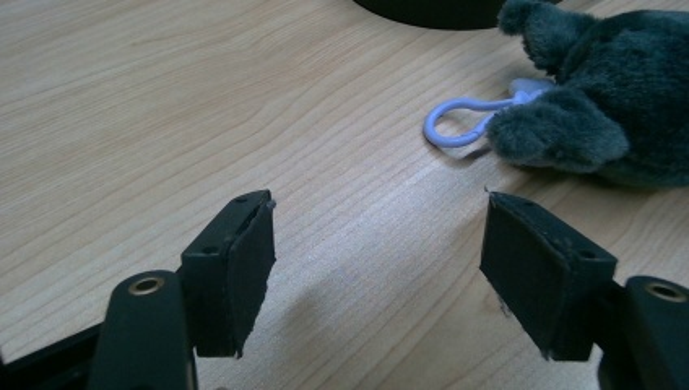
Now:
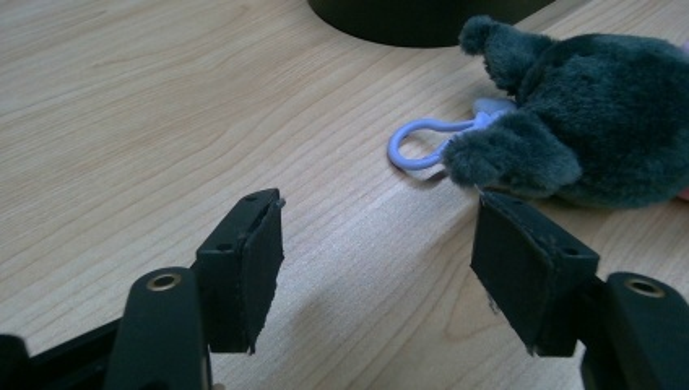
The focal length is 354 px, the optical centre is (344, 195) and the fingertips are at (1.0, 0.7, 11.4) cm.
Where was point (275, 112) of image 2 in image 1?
[310, 91]
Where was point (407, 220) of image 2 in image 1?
[444, 195]
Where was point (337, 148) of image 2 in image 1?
[373, 126]
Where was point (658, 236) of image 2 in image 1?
out of view
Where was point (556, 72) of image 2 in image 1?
[604, 47]
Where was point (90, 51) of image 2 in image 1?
[128, 30]
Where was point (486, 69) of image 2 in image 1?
[525, 48]
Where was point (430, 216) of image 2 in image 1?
[468, 193]
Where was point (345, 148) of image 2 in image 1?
[381, 126]
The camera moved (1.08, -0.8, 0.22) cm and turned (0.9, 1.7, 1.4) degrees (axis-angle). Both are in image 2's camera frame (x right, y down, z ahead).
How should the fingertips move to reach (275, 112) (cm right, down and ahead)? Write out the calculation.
Same point in image 1: (310, 91)
Lens distortion: small
Without the rotation = (310, 91) rotated by (-0.9, -1.7, -1.4) degrees = (297, 98)
Parallax in x = 297 - 275 = 22 px
Pixels from centre = 297 - 344 = -47 px
Depth = (focal length · move right - pixels from centre · move ahead) / parallax = (354 · 1.08 - (-47) · 0.22) / 22 = (382.32 - (-10.34)) / 22 = 392.66 / 22 = 17.8 cm
Right of the camera = (x - centre x) · depth / focal length = (275 - 344) · 17.8 / 354 = -3.5 cm
Down from the camera = (y - centre y) · depth / focal length = (112 - 195) · 17.8 / 354 = -4.2 cm
Offset = (right, down, depth) - fingertips = (-3.5, -4.2, 17.8) - (1.0, 0.7, 11.4) = (-4.5, -4.9, 6.4) cm
Would the fingertips close on that exact spot? no
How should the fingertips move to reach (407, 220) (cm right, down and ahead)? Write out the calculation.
Same point in image 1: (444, 195)
Lens distortion: small
Without the rotation = (444, 195) rotated by (-0.9, -1.7, -1.4) degrees = (433, 198)
Parallax in x = 433 - 407 = 26 px
Pixels from centre = 433 - 344 = 89 px
Depth = (focal length · move right - pixels from centre · move ahead) / parallax = (354 · 1.08 - 89 · 0.22) / 26 = (382.32 - 19.58) / 26 = 362.74 / 26 = 14.0 cm
Right of the camera = (x - centre x) · depth / focal length = (407 - 344) · 14.0 / 354 = 2.5 cm
Down from the camera = (y - centre y) · depth / focal length = (220 - 195) · 14.0 / 354 = 1.0 cm
Offset = (right, down, depth) - fingertips = (2.5, 1.0, 14.0) - (1.0, 0.7, 11.4) = (1.5, 0.3, 2.6) cm
Would the fingertips close on that exact spot? no
